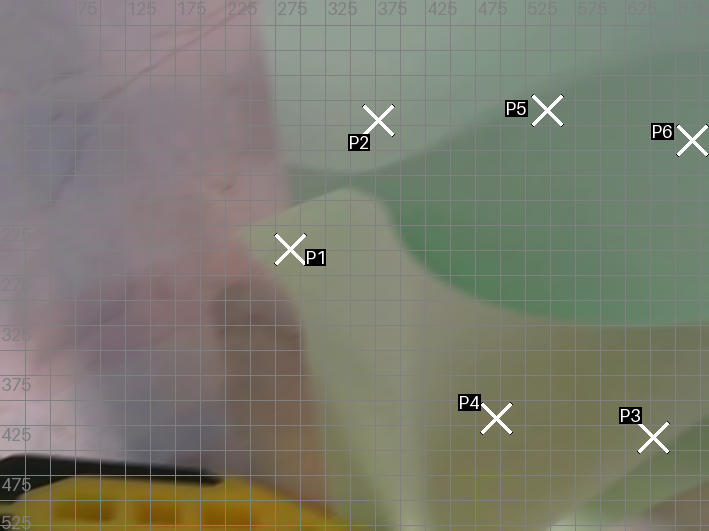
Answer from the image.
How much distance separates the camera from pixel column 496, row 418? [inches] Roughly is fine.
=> 4 in
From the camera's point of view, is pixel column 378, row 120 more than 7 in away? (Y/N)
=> N
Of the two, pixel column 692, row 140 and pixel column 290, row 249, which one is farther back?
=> pixel column 290, row 249
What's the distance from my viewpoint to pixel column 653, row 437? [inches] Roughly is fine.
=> 4 in
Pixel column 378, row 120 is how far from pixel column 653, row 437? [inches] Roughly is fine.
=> 2 in
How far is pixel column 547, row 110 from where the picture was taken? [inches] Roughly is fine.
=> 3 in
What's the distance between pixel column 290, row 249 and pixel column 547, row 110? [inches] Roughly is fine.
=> 2 in
